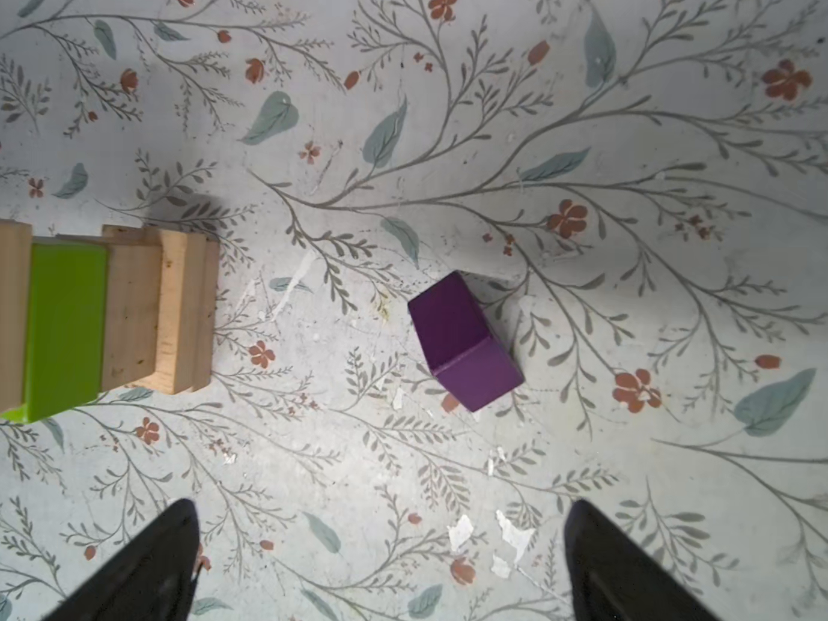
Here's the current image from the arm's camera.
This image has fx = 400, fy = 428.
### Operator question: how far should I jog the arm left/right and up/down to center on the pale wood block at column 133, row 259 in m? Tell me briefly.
Just 0.107 metres left and 0.020 metres up.

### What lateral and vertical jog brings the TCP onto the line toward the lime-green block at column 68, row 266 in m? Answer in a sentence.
Move the gripper 0.113 metres left and 0.029 metres up.

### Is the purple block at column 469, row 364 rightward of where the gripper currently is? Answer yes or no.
Yes.

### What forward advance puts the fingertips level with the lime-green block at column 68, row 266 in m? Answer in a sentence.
I'd say 0.075 metres.

